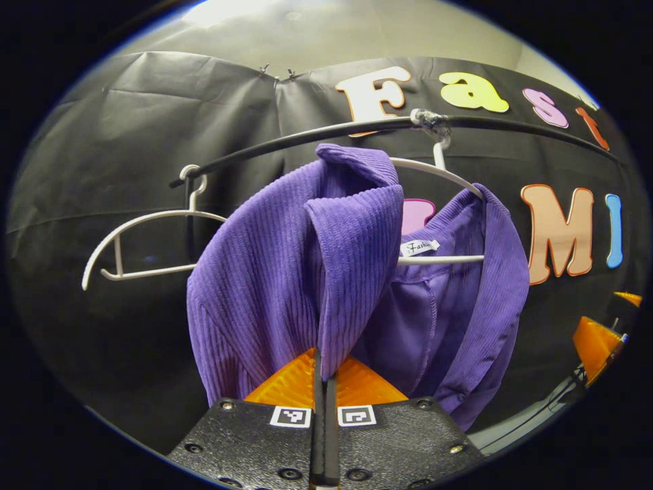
[request] Tell me how far into the scene the purple corduroy jacket at x=272, y=272 sits, measured from the camera. Report lengths in millimetres. Reply in plain English.
[reply] The purple corduroy jacket at x=272, y=272 sits about 124 mm away.
[request] Which is closer: the spot at x=292, y=91, the black rail at x=312, y=133? Reply in plain English.
[reply] That's the black rail at x=312, y=133.
[request] How distant is the purple corduroy jacket at x=272, y=272 from the black rail at x=312, y=133? Report lengths in millimetres. Reply in plain English.
[reply] approx 197 mm
[request] Does the camera see the spot at x=292, y=105 from a shorter distance than the spot at x=230, y=189?
[reply] No
